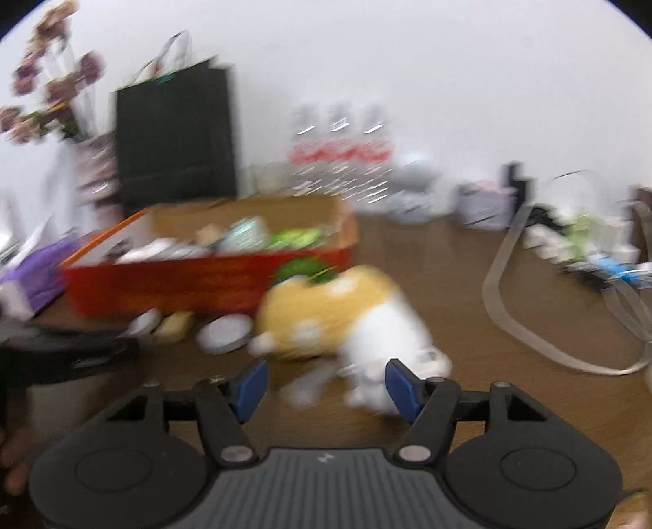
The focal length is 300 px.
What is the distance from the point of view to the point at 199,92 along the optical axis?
0.41 m

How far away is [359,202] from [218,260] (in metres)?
0.41

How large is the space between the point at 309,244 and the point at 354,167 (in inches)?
9.03

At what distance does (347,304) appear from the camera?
0.686 feet

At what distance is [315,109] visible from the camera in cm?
51.2

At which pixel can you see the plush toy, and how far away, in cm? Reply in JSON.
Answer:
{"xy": [338, 313], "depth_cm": 20.9}

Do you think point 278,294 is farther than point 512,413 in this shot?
Yes

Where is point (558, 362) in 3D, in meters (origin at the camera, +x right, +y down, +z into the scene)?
(0.210, 0.063, 0.212)

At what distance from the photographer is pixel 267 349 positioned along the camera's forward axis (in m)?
0.22

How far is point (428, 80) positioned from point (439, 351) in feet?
1.75

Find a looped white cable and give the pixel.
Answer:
(519, 330)

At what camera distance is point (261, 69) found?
0.48 meters

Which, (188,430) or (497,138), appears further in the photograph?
(497,138)

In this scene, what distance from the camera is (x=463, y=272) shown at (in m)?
0.37

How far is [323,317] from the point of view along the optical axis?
21.0 centimetres

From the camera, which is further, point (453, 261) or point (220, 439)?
point (453, 261)

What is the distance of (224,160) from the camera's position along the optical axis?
0.49m

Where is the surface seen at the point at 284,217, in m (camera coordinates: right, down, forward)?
(-0.067, -0.116, 0.452)

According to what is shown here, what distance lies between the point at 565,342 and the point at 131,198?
0.73m
